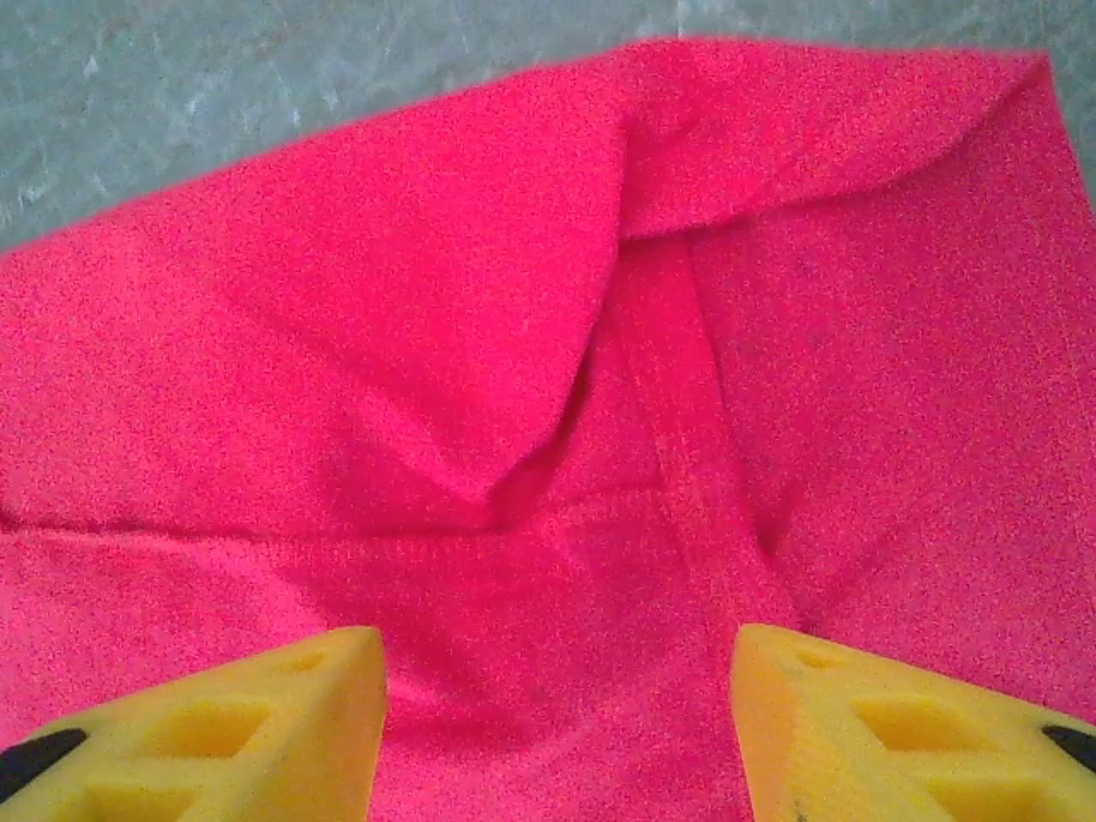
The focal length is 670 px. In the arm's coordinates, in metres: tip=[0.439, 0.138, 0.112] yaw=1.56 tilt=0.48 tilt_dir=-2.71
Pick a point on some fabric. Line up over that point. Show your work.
Fabric: at (557, 375)
Spot straight below the gripper: (624, 534)
Error right in the picture ≈ -0.016 m
Error up in the picture ≈ 0.041 m
Picture right, in the arm's axes = (cos(yaw), sin(yaw)) = (cos(1.56), sin(1.56)) = (0.011, 1.000)
Picture up, in the arm's axes = (-sin(yaw), cos(yaw)) = (-1.000, 0.011)
Move = error right · picture right + error up · picture up = -0.016 · (0.011, 1.000) + 0.041 · (-1.000, 0.011) = (-0.041, -0.016) m
New position = tip + move = (0.439, 0.138) + (-0.041, -0.016) = (0.398, 0.122) m
Length of the move = √((-0.041)² + (-0.016)²) = 0.044 m
Lined up already (within 0.02 m)? 0.044 ≥ 0.02, so no
